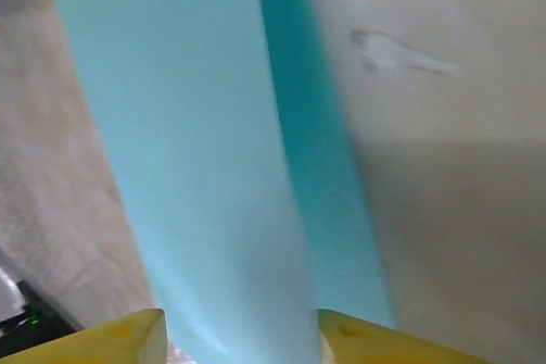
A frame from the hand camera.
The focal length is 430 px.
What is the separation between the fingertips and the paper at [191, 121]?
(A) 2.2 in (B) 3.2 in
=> A
